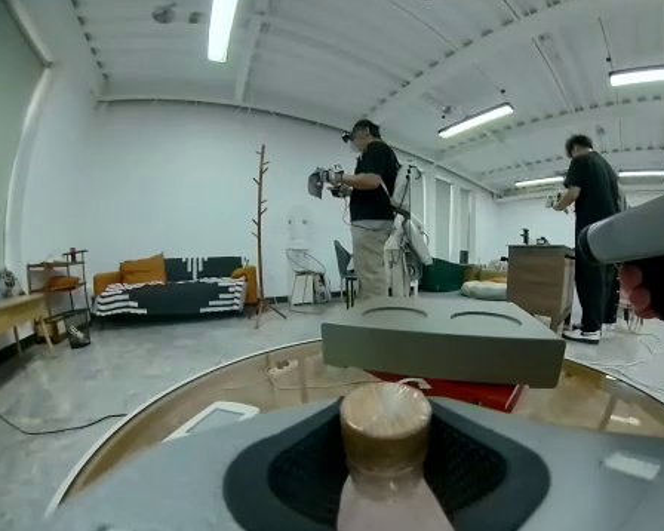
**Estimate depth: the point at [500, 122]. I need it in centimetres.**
265.2

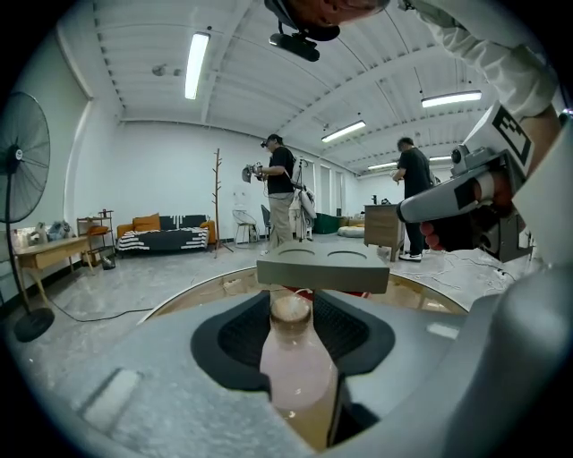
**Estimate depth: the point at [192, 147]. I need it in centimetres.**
227.9

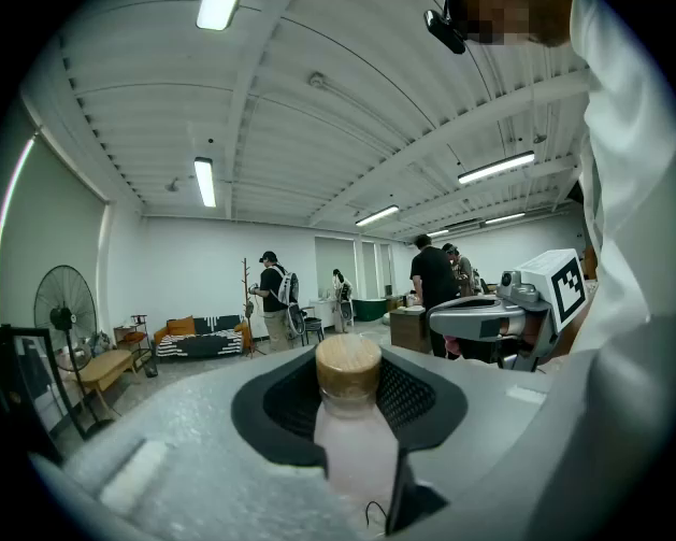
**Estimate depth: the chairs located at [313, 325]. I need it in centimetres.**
303.1

